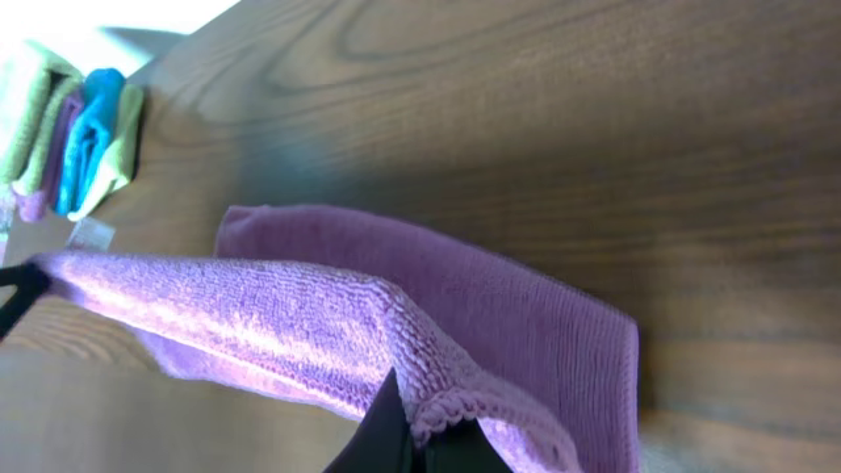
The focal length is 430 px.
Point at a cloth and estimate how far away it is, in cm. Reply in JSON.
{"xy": [92, 132], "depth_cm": 46.0}
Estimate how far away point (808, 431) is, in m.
0.134
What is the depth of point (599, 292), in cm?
17.6
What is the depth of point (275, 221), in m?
0.288
